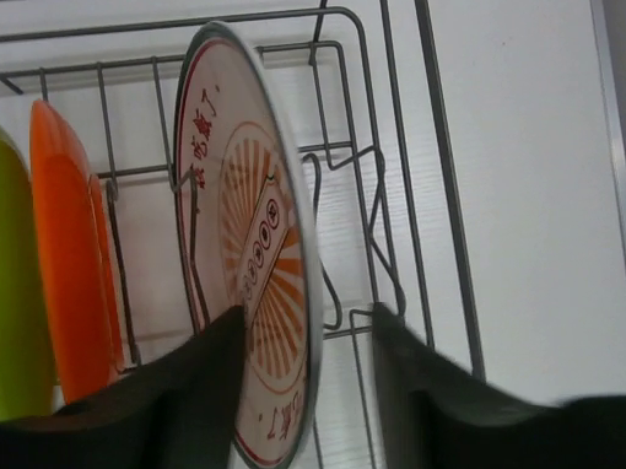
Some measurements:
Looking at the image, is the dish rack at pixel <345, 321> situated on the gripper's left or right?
The answer is right.
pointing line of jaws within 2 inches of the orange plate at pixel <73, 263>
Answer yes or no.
No
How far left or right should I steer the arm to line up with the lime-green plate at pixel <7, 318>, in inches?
Approximately 3.7 inches to the left.
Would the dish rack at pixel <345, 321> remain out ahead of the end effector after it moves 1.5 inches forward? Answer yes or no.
Yes
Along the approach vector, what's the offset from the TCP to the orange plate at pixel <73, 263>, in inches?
0.5 inches in the pointing direction.
